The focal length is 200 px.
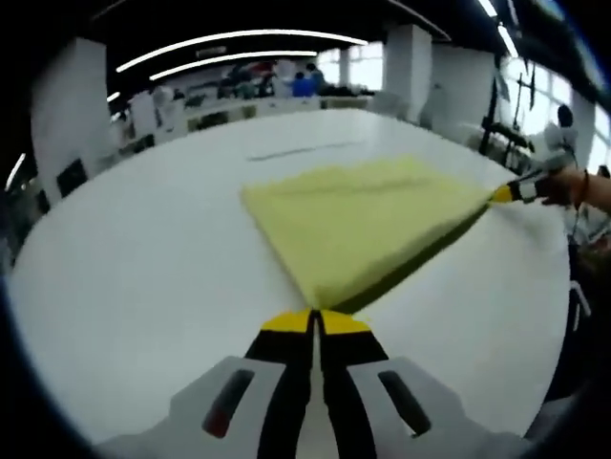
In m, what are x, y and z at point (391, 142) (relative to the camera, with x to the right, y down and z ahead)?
(0.214, -0.222, 0.491)

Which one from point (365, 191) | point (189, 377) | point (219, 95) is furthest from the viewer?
point (219, 95)

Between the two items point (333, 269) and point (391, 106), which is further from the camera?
point (391, 106)

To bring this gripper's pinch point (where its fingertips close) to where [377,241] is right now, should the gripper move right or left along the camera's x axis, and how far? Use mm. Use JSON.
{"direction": "right", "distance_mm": 61}

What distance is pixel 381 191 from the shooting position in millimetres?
265

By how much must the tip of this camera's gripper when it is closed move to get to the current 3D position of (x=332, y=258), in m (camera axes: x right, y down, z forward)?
(0.018, -0.024, 0.037)

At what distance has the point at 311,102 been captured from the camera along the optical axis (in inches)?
83.60

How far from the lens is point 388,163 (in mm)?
355

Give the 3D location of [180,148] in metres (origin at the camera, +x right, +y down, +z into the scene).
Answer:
(-0.452, -0.260, 0.552)

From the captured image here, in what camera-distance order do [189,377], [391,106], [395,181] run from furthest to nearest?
[391,106], [395,181], [189,377]

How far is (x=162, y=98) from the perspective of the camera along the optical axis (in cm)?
242.9

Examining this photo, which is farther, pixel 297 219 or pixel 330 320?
pixel 297 219

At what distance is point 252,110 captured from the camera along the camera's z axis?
78.17 inches

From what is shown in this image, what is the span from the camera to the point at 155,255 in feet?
0.604

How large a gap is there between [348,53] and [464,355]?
6.540m

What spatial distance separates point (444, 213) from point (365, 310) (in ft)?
0.571

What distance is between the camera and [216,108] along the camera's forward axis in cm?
192.3

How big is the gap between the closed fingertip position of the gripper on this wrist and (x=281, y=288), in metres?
0.043

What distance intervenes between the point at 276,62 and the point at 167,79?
10.940 ft

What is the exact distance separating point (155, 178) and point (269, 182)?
12.90 inches

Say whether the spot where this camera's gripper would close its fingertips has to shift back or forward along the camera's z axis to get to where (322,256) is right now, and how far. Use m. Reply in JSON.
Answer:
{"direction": "forward", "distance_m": 0.039}

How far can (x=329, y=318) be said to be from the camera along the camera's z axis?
0.098 m

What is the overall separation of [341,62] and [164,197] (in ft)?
21.336

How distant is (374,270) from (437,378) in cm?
10.2

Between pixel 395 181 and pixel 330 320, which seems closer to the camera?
pixel 330 320

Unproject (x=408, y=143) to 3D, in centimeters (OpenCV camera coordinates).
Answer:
(27.0, -23.0, 50.0)

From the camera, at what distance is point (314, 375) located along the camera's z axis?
103 millimetres
